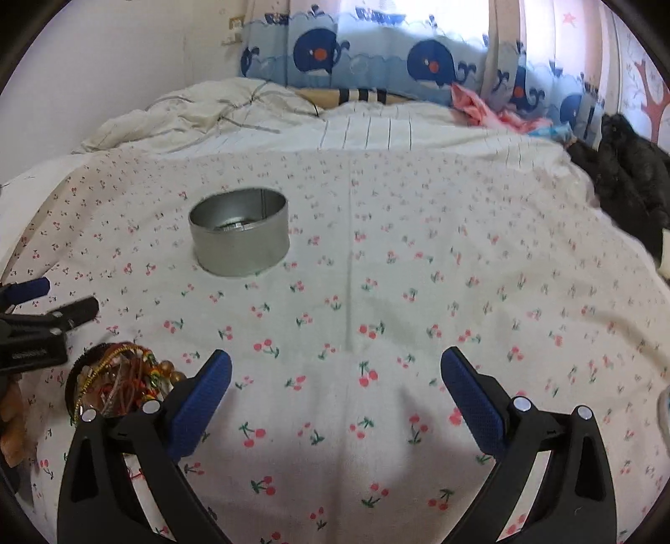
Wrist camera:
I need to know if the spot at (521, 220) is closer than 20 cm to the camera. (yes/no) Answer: No
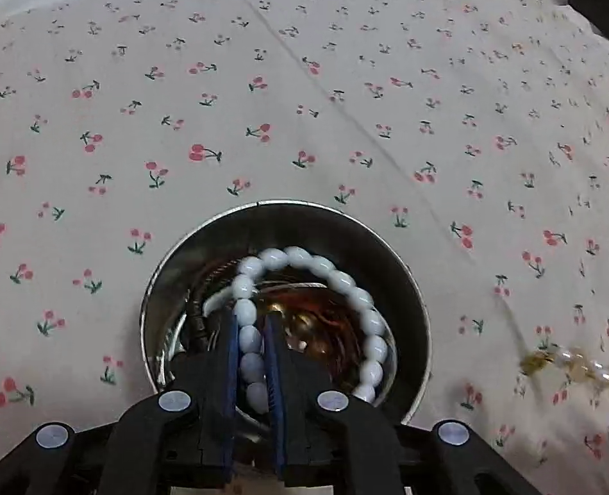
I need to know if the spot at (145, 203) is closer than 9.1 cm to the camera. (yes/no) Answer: No
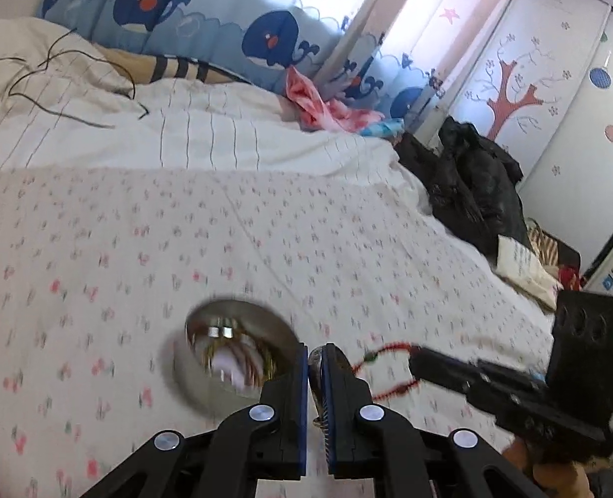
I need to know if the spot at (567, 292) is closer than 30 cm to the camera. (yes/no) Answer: Yes
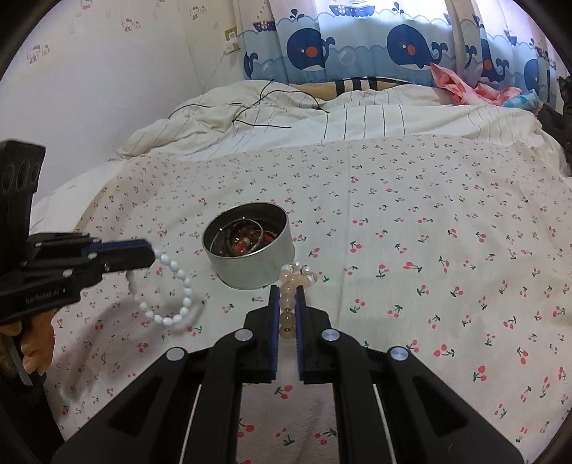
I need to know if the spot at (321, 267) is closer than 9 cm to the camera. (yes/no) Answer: No
